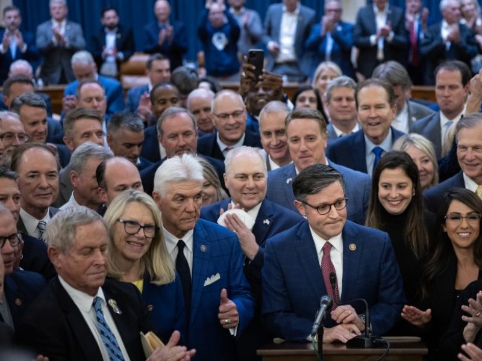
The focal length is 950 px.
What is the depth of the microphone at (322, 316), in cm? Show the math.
Edge pixels: (326, 295), (314, 337)
Physical size across the line of sight: about 17.7 cm
Size in the image = sqrt((326 - 314)^2 + (337 - 295)^2) = 44 px
Distance from the camera = focal length * physical size / size in the image = 950 * 17.7 / 44 = 382.2 cm
